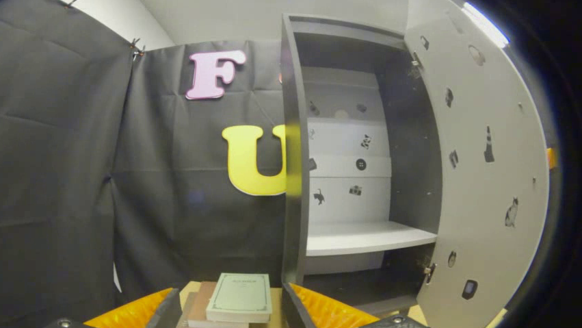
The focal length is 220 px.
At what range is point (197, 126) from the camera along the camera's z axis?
0.833 metres

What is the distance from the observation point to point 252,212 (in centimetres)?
79.7

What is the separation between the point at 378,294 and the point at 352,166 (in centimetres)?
45.6

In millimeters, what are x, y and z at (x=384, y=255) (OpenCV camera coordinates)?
(365, 353, 688)

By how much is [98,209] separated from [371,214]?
3.389 feet

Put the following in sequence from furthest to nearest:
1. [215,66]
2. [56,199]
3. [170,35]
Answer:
[170,35]
[215,66]
[56,199]

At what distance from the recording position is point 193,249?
75.3 centimetres

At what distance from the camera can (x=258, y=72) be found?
0.928 m

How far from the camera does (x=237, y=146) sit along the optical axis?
32.35 inches

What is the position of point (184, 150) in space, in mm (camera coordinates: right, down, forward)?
(-422, -66, 803)

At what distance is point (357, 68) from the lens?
0.735 metres

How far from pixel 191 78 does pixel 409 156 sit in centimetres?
96.0

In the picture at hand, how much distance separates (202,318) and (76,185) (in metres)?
0.679

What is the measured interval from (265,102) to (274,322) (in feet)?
3.027

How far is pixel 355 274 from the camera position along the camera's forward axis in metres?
0.646

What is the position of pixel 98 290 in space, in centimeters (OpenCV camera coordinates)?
(-71.9, 57.6, 46.6)

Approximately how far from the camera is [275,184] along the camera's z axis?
31.62 inches

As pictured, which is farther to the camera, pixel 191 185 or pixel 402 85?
pixel 191 185

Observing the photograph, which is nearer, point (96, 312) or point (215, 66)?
point (96, 312)

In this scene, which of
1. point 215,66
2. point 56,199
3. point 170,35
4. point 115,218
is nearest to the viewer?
point 56,199

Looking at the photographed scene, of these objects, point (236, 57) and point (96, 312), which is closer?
point (96, 312)

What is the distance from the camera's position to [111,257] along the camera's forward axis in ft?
1.989

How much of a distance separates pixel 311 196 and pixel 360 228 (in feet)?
0.630
